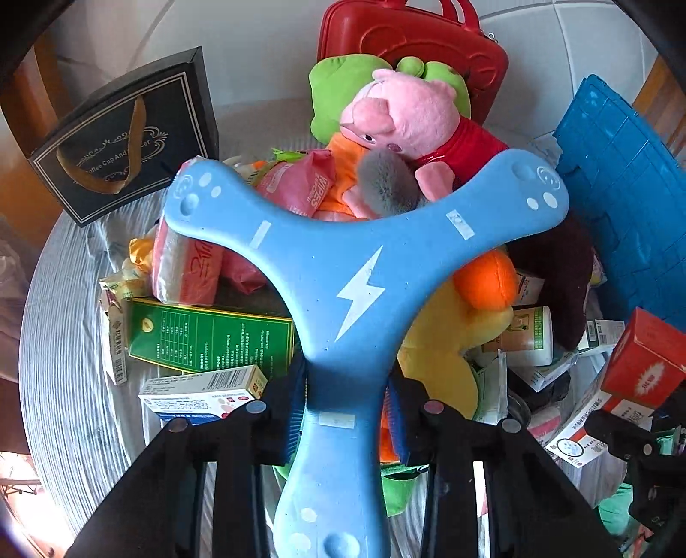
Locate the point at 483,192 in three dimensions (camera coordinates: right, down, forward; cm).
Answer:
(7.0, -4.9, 11.1)

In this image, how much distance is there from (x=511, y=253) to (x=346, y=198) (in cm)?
19.1

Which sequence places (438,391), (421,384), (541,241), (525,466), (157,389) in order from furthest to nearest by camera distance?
(541,241)
(157,389)
(438,391)
(421,384)
(525,466)

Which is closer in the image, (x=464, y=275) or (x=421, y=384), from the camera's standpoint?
(x=421, y=384)

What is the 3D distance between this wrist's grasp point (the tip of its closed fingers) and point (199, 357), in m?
0.121

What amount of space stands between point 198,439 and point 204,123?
1.164 feet

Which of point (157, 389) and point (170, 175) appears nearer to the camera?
point (157, 389)

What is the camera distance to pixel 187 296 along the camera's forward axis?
0.585ft

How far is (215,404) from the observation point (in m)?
0.158

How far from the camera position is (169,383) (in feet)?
0.569

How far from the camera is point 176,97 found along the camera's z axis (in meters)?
0.198

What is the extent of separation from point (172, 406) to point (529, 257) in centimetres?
36.4

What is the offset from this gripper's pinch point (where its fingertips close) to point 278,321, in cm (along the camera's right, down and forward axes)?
(-4.5, -1.3, 5.1)

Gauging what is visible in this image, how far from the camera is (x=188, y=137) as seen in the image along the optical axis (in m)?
0.259

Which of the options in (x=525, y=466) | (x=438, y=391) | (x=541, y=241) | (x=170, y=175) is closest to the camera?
(x=525, y=466)

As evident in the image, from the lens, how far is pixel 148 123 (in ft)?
0.676

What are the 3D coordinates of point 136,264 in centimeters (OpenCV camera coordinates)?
(-21.7, -2.8, 21.5)

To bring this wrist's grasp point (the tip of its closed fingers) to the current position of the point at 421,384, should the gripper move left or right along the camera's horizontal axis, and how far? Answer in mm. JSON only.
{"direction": "right", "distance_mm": 30}

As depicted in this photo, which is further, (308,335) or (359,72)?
(359,72)

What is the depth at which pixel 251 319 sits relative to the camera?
181 mm

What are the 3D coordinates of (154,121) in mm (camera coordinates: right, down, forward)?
(-230, -207, 209)

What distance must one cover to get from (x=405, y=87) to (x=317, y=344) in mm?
202

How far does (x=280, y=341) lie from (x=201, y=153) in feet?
0.972

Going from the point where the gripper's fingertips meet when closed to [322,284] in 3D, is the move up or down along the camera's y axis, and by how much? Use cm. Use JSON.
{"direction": "up", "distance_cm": 3.8}

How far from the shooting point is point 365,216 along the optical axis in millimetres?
226

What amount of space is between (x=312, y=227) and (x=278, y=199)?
0.117 meters

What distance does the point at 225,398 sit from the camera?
0.152 m
